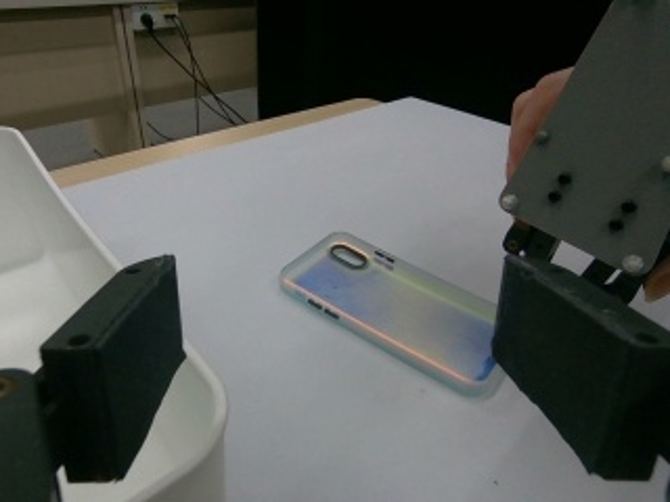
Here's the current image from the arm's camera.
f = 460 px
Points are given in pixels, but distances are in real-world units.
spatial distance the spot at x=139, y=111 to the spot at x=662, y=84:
1761 millimetres.
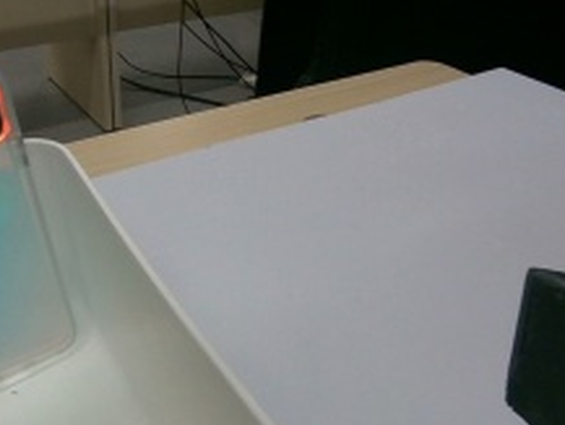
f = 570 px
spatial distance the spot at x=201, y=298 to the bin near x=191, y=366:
141 millimetres.
